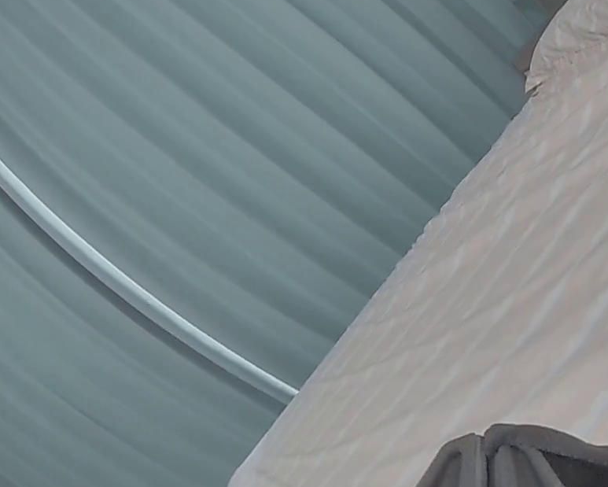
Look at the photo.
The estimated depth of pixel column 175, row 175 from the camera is 5 ft.
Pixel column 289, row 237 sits 5 ft from the camera.
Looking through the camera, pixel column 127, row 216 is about 5 ft away.
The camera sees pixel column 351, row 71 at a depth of 4 ft.
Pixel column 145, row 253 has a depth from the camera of 5 ft.
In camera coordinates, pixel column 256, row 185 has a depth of 5 ft.
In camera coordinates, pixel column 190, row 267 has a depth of 5 ft.
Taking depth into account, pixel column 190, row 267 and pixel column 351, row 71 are 3 ft apart.
